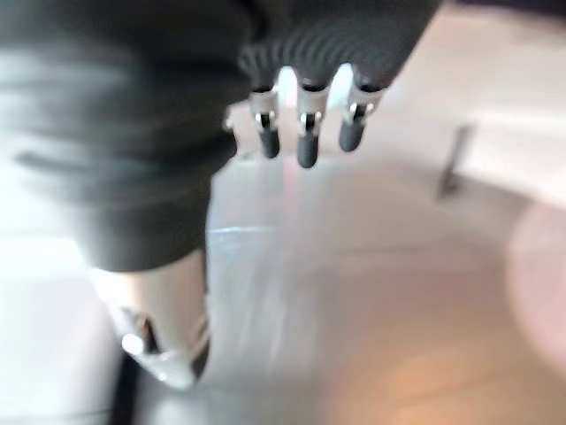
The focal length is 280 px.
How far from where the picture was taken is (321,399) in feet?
0.508

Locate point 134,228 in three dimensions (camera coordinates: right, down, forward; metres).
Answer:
(-0.032, 0.001, 0.067)

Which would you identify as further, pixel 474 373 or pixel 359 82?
pixel 474 373

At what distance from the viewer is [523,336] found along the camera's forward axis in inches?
7.32

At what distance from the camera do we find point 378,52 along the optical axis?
0.079 m

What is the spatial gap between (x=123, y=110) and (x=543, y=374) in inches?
9.92

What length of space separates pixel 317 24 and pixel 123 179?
5.6cm

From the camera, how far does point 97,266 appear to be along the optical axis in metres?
0.074

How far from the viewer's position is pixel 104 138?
2.07 inches

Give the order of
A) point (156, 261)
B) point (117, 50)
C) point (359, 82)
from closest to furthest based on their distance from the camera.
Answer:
point (117, 50), point (156, 261), point (359, 82)

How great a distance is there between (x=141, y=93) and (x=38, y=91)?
1.6 centimetres

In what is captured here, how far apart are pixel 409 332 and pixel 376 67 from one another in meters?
0.168

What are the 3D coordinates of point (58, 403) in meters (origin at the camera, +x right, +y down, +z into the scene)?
(-0.116, 0.098, 0.153)

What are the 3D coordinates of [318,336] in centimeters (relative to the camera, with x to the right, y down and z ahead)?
(3.2, 7.3, 18.4)

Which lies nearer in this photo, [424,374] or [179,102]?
[179,102]

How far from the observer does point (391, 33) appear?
0.073m

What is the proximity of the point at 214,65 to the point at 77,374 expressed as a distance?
0.192 meters

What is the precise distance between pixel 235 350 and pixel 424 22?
179mm

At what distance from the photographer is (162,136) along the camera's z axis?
0.180 feet

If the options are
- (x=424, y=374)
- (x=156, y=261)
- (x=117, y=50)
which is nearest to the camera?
(x=117, y=50)

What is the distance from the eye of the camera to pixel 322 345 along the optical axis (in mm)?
179

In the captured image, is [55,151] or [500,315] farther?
[500,315]

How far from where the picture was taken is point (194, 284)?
8.6 centimetres
